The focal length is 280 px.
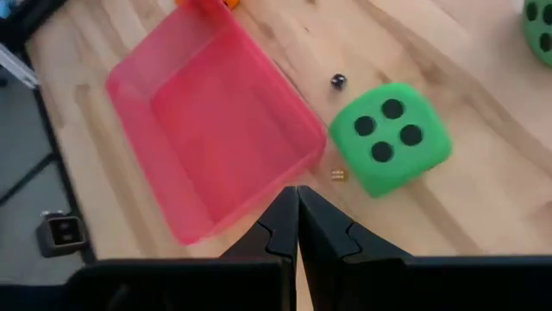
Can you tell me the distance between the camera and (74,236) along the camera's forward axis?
1.268 feet

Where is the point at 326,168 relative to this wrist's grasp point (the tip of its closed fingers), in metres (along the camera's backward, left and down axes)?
(-0.204, -0.048, -0.004)

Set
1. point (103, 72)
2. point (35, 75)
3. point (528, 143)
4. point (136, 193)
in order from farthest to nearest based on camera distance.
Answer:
point (35, 75) > point (103, 72) > point (136, 193) > point (528, 143)

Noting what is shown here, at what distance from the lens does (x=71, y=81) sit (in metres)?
0.489

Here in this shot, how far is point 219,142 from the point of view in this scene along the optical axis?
1.198ft

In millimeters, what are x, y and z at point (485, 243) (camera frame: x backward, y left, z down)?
(-252, -192, 80)

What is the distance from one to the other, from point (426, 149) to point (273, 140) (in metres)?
0.174

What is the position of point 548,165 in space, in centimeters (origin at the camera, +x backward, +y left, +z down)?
(-24.7, -24.4, 0.9)

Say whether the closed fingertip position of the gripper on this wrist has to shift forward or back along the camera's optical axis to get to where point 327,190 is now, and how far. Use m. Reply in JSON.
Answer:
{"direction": "forward", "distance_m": 0.199}

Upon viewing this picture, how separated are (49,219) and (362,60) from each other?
1.488ft

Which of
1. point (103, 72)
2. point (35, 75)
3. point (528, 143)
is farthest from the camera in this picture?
point (35, 75)

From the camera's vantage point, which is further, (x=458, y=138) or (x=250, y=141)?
(x=250, y=141)

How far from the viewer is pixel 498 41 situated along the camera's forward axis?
279mm

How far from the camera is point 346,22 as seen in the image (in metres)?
0.337

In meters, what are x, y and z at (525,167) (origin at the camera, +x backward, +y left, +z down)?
(-0.252, -0.229, 0.011)

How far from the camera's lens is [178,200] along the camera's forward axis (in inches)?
12.85

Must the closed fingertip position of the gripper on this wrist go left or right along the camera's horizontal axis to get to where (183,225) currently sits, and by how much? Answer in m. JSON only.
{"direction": "left", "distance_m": 0.109}

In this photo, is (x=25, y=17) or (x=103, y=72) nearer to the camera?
(x=103, y=72)

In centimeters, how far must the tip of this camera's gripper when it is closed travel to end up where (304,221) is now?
2.2

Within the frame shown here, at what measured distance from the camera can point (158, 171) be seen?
1.094ft

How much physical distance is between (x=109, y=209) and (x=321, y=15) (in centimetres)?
39.6

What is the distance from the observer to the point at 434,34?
301mm

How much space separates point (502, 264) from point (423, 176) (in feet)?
0.899

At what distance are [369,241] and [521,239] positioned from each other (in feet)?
0.890

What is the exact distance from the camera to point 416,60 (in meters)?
0.302

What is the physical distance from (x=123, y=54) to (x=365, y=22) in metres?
0.376

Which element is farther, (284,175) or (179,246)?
(179,246)
